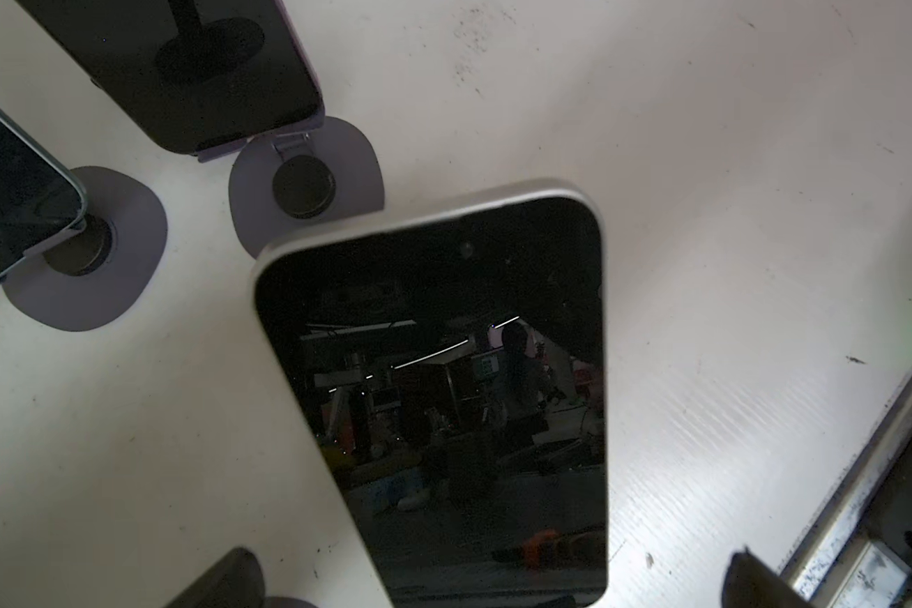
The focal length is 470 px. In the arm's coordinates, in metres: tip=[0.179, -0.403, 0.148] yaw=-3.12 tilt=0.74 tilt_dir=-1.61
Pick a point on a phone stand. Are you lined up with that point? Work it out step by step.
Phone stand: pixel (78, 284)
Where the gripper would land, going straight down: (485, 539)
Offset right in the image ≈ -0.208 m
Offset up in the image ≈ 0.102 m
Image right, in the arm's axes = (cos(yaw), sin(yaw)) = (cos(-3.12), sin(-3.12)) = (-1.000, -0.022)
Image up, in the arm's axes = (-sin(yaw), cos(yaw)) = (0.022, -1.000)
Move = offset right · image right + offset up · image up = -0.208 · (-1.000, -0.022) + 0.102 · (0.022, -1.000) = (0.210, -0.097) m
Target = tip + move = (0.179, -0.403) + (0.210, -0.097) = (0.389, -0.500) m
Length of the move = √(0.210² + (-0.097)²) = 0.231 m
Lined up (within 0.02 m)? 0.231 ≥ 0.02, so no
